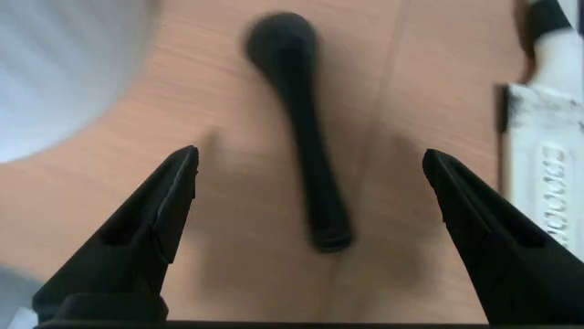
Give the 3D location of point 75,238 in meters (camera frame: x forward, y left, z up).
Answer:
(0.168, 0.122, -0.042)

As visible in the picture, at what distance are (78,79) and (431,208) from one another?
0.690 feet

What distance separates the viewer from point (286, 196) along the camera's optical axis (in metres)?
0.18

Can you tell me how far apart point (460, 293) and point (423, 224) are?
0.136 feet

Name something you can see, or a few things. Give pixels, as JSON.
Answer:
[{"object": "holder", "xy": [63, 63]}, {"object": "spoon", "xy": [303, 137]}]

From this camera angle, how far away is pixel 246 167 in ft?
0.59

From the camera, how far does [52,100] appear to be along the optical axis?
5.61 inches

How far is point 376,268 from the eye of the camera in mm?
168

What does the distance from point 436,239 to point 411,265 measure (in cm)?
2.3

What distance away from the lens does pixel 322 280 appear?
0.539ft

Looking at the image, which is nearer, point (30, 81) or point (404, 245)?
point (30, 81)

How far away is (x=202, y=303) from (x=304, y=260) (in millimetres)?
59

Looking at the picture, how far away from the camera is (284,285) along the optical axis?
0.16 m

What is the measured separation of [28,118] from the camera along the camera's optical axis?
0.14 meters

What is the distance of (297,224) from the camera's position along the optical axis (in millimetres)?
175

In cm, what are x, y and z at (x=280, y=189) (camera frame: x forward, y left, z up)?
(17.8, 0.6, -1.5)
